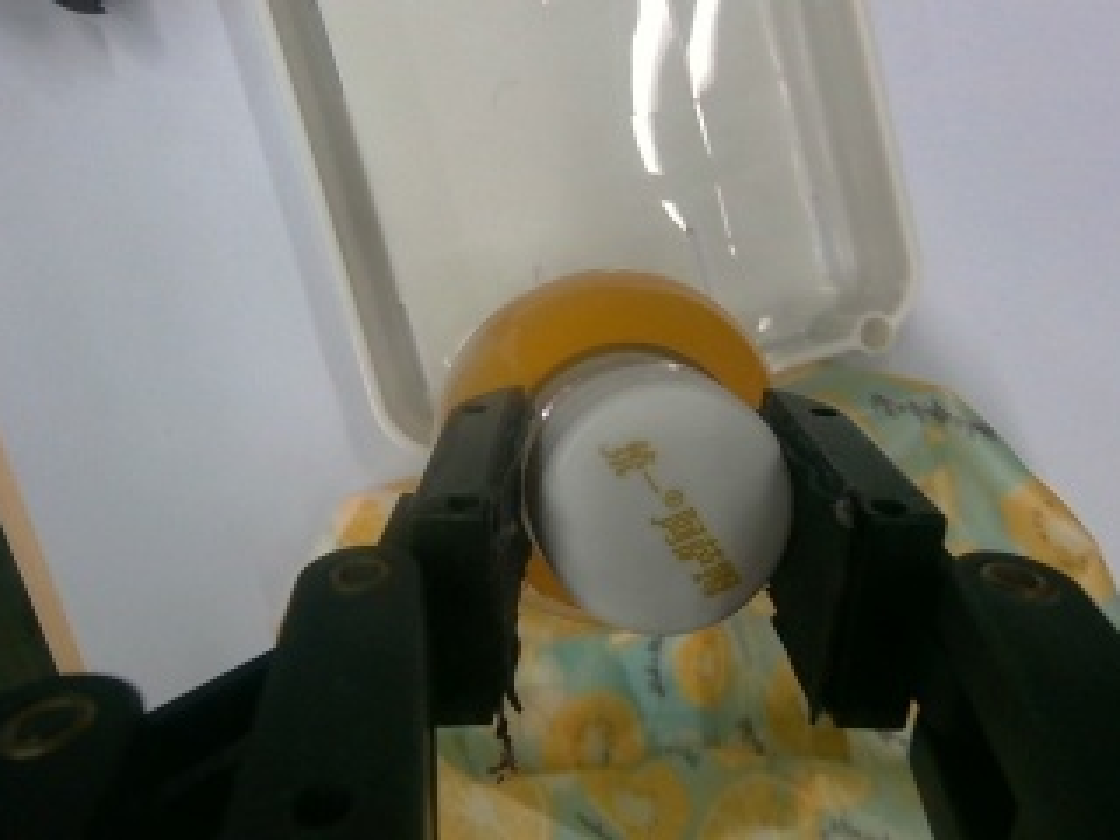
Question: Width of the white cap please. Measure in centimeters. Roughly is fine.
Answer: 3 centimetres

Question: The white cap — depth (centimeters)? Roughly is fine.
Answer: 9 centimetres

